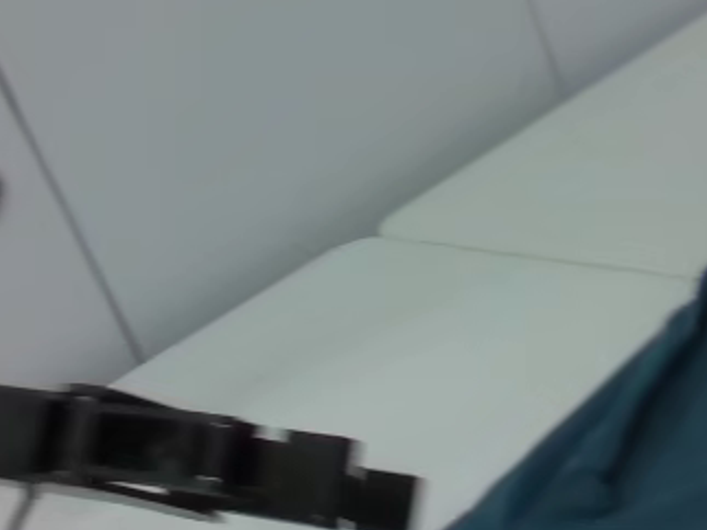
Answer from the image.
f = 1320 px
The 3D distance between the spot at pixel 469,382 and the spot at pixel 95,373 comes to 33.7 cm.
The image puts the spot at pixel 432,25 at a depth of 96.0 cm.
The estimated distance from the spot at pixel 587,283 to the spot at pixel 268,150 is 31.0 cm.
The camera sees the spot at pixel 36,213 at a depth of 84.9 cm.
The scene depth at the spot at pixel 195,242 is 90.4 cm.
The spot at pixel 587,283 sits 68.0 cm from the camera.
